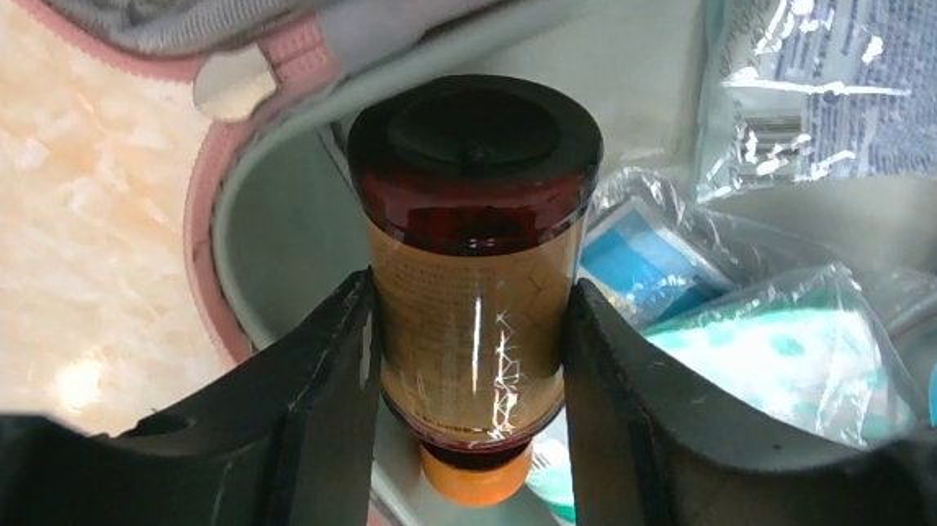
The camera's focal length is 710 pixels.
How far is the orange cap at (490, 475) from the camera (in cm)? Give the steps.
Real size ~ 2.1 cm
Edge pixels: (428, 477), (526, 475)
Size in the image = sqrt((526 - 428)**2 + (477 - 475)**2) = 98 px
Distance from the camera = focal length * real size / size in the image = 710 * 2.1 / 98 = 15.2 cm
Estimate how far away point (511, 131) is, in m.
0.12
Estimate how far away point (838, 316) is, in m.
0.18
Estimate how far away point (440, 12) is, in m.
0.10
